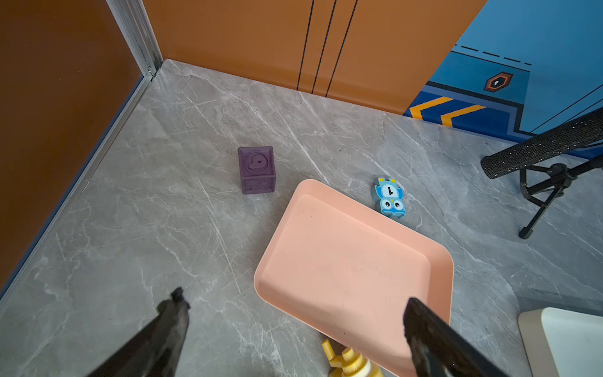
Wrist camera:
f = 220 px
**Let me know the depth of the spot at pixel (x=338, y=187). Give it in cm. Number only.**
41.5

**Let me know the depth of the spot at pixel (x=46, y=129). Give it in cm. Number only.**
32.3

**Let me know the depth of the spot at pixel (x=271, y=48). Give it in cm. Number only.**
45.7

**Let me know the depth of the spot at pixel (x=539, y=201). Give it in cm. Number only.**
45.0

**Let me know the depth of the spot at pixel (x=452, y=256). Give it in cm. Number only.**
39.7

